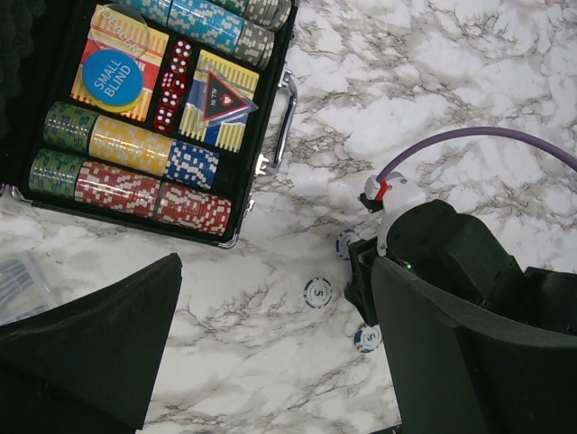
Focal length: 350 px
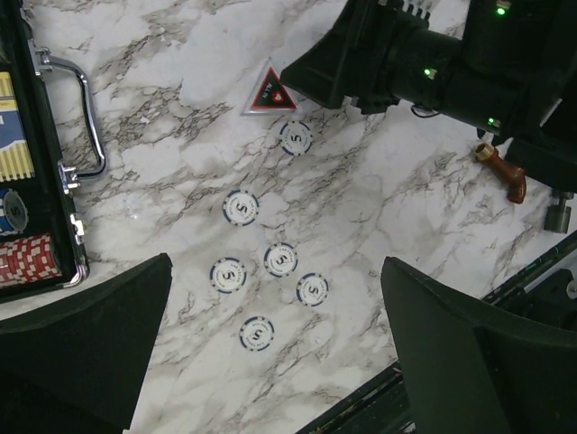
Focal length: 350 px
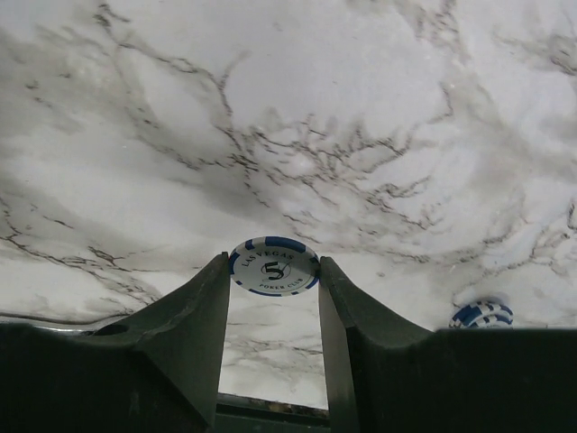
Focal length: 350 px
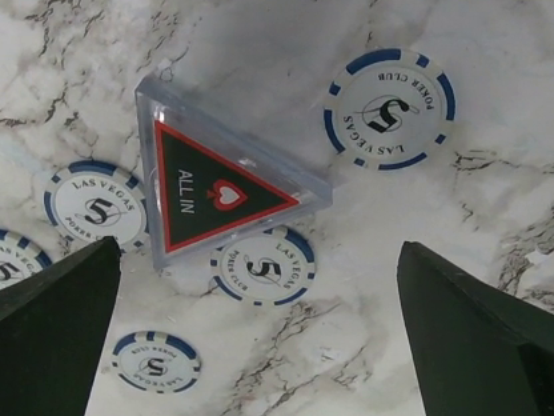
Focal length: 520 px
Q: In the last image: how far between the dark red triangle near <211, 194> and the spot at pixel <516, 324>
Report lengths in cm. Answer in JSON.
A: {"answer_cm": 11.0}
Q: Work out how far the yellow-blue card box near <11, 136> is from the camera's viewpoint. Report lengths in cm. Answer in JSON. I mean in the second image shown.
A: {"answer_cm": 30.1}
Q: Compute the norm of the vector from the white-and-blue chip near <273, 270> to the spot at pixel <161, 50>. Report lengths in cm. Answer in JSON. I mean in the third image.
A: {"answer_cm": 9.9}
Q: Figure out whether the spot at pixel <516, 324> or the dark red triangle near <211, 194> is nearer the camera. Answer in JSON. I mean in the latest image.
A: {"answer": "spot at pixel <516, 324>"}
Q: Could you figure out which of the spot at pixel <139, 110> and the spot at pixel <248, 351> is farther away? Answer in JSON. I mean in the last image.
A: {"answer": "spot at pixel <248, 351>"}
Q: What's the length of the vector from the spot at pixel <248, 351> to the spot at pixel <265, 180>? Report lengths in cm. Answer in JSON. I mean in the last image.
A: {"answer_cm": 9.5}
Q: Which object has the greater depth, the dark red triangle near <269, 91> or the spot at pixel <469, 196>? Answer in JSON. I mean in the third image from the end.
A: {"answer": "spot at pixel <469, 196>"}
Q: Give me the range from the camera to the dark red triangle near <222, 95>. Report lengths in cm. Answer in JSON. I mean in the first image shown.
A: {"answer_cm": 36.3}
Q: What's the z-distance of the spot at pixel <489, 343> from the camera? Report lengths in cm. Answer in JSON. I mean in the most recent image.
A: {"answer_cm": 8.7}
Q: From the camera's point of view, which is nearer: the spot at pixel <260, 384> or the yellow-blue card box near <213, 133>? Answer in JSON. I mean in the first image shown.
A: {"answer": "yellow-blue card box near <213, 133>"}
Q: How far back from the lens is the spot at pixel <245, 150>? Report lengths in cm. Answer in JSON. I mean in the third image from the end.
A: {"answer_cm": 39.3}
